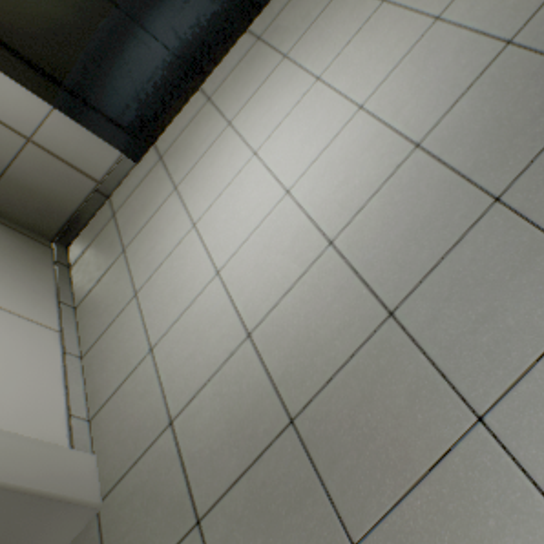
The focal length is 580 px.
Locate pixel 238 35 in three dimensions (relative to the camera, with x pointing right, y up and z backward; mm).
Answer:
(-198, 1589, -4024)

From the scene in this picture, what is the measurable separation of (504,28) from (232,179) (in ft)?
5.05

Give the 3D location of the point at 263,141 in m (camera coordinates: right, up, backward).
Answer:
(-0.02, 0.68, -3.09)

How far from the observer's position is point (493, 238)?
5.64 ft

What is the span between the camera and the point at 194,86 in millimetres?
4149

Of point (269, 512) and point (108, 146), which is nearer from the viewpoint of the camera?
point (269, 512)

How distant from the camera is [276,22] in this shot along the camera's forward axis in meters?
3.71

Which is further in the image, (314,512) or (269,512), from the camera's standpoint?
(269,512)

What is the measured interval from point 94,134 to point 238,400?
2.51m

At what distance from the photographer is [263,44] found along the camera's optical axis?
3692 mm

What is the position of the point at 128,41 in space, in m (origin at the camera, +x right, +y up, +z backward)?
(-0.89, 1.49, -3.98)

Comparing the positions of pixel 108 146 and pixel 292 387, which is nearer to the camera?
pixel 292 387

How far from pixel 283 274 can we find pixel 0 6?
258 centimetres

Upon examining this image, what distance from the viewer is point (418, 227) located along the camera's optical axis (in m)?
1.97

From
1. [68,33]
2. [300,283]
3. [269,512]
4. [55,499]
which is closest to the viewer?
[269,512]

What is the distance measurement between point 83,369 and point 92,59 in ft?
6.57

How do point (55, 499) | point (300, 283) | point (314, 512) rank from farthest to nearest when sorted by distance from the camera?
point (55, 499) → point (300, 283) → point (314, 512)

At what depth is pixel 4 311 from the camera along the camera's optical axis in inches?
131

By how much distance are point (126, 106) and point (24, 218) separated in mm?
1026

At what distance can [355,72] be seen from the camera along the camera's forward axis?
2761mm

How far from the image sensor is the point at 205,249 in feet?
9.81

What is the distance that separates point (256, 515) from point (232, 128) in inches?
87.6

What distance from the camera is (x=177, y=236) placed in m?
3.28
